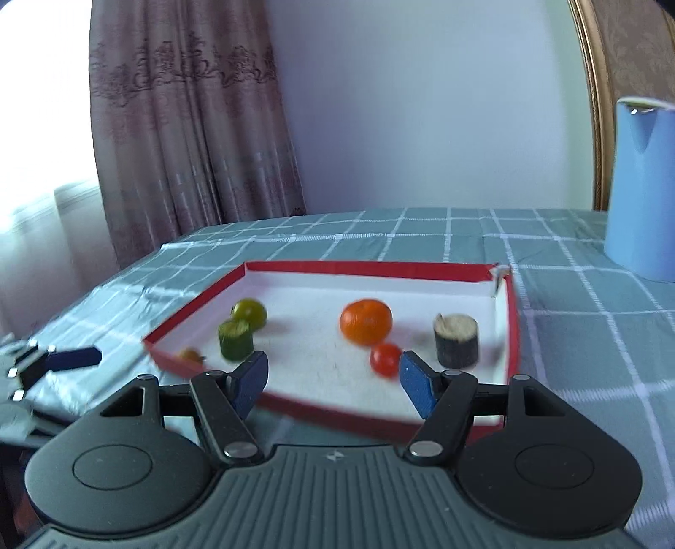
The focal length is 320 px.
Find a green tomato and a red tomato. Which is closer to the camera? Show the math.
Green tomato: pixel (247, 309), depth ≈ 30.8 cm
Red tomato: pixel (385, 355), depth ≈ 22.8 cm
Compare the depths: 22.8 < 30.8
Closer: red tomato
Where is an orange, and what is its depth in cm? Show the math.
Position in the image: (364, 319)
Endpoints: (339, 322), (392, 322)
Apparent size = 392 - 339 = 53 px
True size ≈ 4.5 cm
Depth = focal length · true size / apparent size = 320 · 4.5 / 53 = 27.2 cm
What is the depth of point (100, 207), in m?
0.85
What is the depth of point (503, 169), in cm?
90.8
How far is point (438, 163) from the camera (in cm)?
104.2
